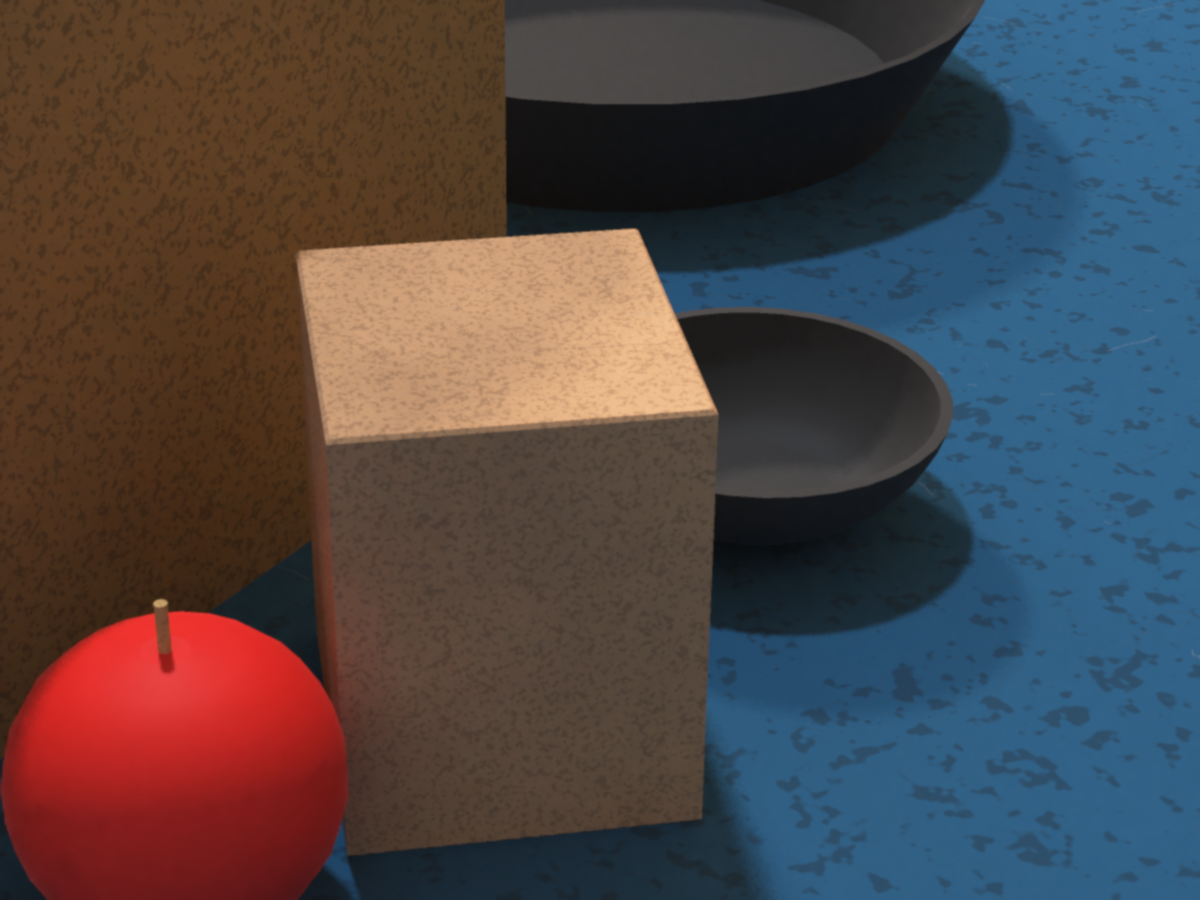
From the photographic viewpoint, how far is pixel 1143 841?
1.635ft

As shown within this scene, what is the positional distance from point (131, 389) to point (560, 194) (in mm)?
252

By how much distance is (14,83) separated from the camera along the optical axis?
1.521 feet

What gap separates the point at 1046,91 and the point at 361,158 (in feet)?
1.136

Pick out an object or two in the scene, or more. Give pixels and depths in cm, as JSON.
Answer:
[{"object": "bowl", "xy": [811, 420], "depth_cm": 62.9}]

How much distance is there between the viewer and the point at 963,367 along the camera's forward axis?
669 mm

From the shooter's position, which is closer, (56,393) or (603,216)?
(56,393)

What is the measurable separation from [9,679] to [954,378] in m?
0.272

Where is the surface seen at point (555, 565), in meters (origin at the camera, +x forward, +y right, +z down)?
(0.464, -0.008, 0.022)

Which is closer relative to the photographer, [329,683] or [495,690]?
[495,690]

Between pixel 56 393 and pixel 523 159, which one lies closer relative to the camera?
pixel 56 393

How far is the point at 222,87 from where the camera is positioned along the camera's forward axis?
0.515 m

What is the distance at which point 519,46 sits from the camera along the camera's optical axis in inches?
33.72

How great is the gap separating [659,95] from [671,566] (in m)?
0.378

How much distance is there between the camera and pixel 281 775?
443 millimetres

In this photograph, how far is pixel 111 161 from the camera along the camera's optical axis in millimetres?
493

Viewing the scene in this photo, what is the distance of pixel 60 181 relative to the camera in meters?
0.482

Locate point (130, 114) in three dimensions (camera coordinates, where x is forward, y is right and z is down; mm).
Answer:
(493, -93, -67)
